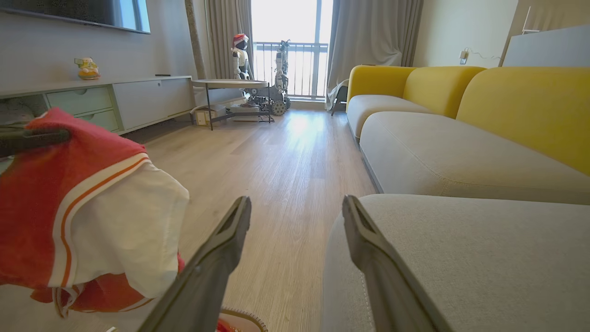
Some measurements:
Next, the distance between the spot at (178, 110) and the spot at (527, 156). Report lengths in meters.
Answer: 2.52 metres.
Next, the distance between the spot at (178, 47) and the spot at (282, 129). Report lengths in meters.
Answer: 1.69 metres.
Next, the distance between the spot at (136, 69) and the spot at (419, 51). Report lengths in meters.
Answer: 3.51 metres.
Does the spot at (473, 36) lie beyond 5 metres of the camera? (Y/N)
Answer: N.
